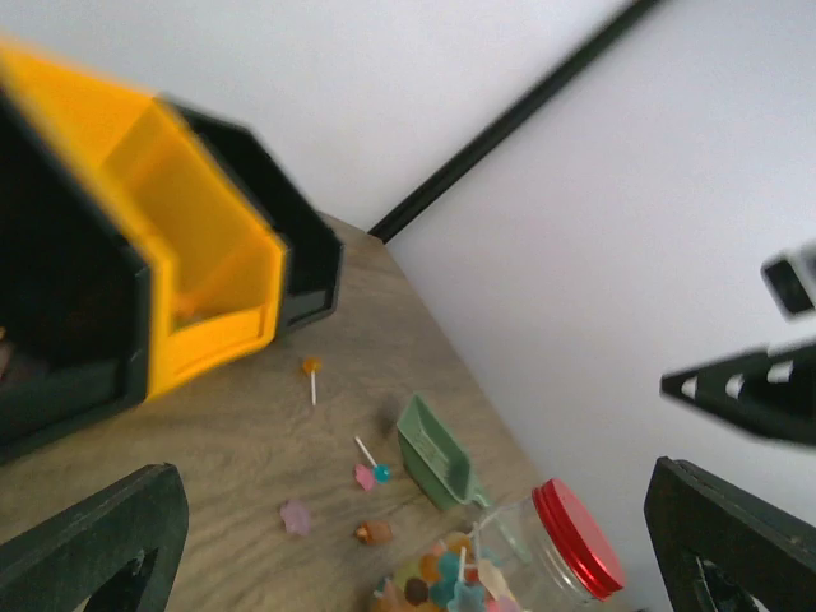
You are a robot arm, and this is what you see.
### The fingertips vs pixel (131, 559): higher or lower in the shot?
In the shot, the fingertips appear higher than pixel (131, 559).

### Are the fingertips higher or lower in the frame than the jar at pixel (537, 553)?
In the frame, the fingertips appear higher than the jar at pixel (537, 553).

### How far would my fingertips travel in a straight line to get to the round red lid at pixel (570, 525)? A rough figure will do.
Close to 18 centimeters.

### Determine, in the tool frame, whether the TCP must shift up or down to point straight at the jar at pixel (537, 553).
In the gripper frame, pointing straight at the jar at pixel (537, 553) requires the gripper to move down.

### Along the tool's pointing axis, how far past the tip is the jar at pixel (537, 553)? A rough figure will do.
About 10 centimeters, forward only.

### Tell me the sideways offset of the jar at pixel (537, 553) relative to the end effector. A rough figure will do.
Looks like 6 centimeters to the right.

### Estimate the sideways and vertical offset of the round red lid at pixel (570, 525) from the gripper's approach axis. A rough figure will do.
Move 8 centimeters to the right and 13 centimeters down.

